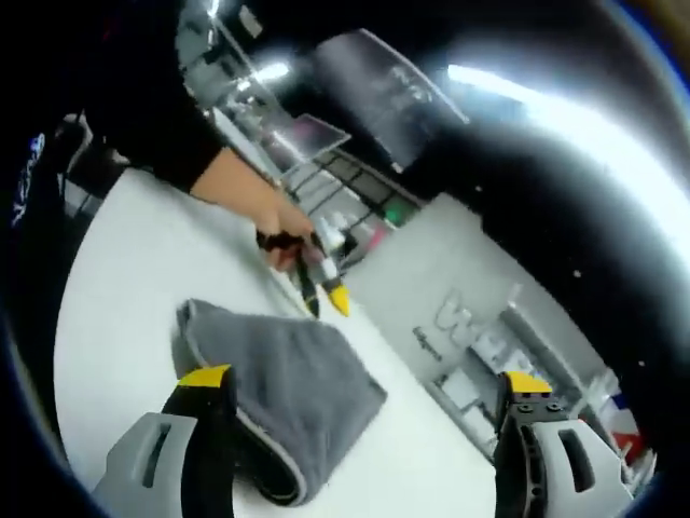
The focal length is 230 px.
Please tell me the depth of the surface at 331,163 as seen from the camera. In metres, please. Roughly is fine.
It's about 4.91 m away.
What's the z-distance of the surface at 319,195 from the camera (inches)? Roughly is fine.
That's 183 in.
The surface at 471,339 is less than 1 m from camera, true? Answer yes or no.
no
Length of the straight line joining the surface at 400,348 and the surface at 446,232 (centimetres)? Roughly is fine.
It comes to 164 cm.
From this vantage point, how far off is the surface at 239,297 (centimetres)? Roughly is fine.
27 cm.
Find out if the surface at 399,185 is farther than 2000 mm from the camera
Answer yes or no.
yes
